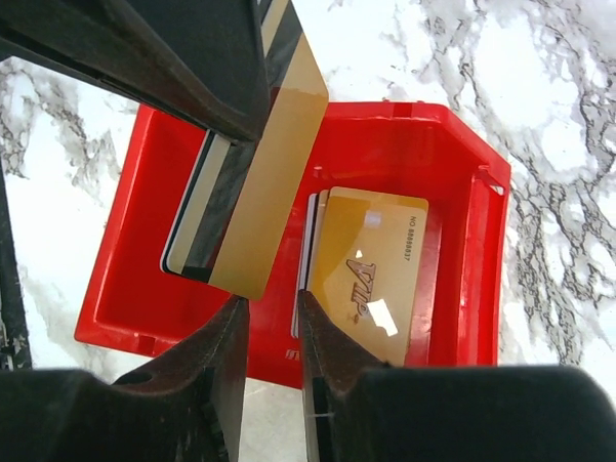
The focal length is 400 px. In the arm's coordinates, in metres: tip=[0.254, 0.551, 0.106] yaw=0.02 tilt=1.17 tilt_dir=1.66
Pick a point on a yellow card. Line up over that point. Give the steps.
Yellow card: pixel (366, 265)
Going straight down, the gripper lands at: (306, 325)
Gap right in the image: about 0.036 m
Gap up in the image: about 0.028 m
Image right, in the arm's axes = (cos(yaw), sin(yaw)) = (cos(0.02), sin(0.02)) = (1.000, 0.020)
Image up, in the arm's axes = (-sin(yaw), cos(yaw)) = (-0.020, 1.000)
Move = gap right * image right + gap up * image up = 0.036 * (1.000, 0.020) + 0.028 * (-0.020, 1.000) = (0.035, 0.029) m
Goal = tip + move = (0.254, 0.551) + (0.035, 0.029) = (0.289, 0.580) m
Distance to move = sqrt(0.035^2 + 0.029^2) = 0.045 m
Lined up already (within 0.02 m)? 0.045 >= 0.02, so no
